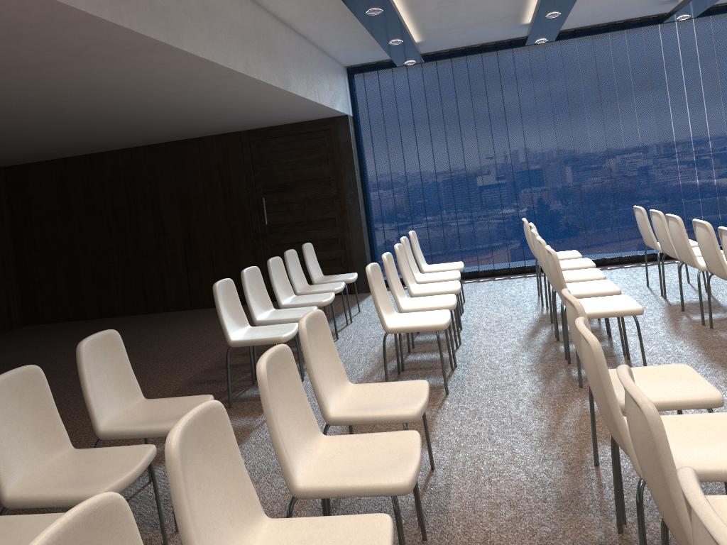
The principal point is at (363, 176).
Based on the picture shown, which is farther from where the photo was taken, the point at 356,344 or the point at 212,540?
the point at 356,344

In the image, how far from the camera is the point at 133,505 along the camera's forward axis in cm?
321

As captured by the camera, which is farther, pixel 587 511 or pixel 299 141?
pixel 299 141

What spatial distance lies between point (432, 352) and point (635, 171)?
4326 millimetres

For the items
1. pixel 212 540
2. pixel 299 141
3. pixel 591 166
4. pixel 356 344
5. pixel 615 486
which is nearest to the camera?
pixel 212 540

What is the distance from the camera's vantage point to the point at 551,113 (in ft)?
27.1

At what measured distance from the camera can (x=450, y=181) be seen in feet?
28.0

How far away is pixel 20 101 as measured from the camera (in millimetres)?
4764

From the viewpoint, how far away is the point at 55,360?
6833 millimetres

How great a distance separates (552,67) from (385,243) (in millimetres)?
3274

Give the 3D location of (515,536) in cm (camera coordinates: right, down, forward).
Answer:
(61, 146, 252)

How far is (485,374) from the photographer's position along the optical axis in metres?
4.54

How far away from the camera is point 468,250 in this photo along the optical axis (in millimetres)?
8476

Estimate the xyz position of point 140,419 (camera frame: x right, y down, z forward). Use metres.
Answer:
(-1.13, 1.24, 3.17)

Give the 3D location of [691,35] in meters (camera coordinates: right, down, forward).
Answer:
(4.17, -1.79, 7.92)

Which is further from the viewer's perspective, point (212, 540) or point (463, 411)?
point (463, 411)

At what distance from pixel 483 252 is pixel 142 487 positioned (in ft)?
19.0

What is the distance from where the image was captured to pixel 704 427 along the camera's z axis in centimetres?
225

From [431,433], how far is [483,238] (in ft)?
16.4

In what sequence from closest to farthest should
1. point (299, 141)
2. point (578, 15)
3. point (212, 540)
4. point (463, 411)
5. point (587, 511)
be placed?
point (212, 540) < point (587, 511) < point (463, 411) < point (578, 15) < point (299, 141)

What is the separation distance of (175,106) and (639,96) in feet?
18.9

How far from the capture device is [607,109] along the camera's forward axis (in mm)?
8106

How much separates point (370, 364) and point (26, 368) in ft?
9.74
